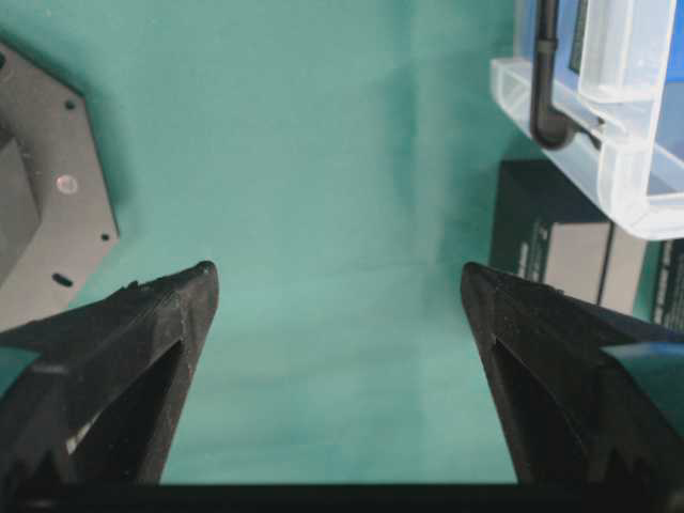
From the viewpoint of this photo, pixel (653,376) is 0.092 m away.
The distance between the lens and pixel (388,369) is 0.489 m.
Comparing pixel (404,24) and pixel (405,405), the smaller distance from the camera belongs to pixel (404,24).
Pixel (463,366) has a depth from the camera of 0.496 m.
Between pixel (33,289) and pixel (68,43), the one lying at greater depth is pixel (33,289).
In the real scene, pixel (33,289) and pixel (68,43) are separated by 0.151 m, point to point.
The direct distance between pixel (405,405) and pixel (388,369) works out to 0.038 m.
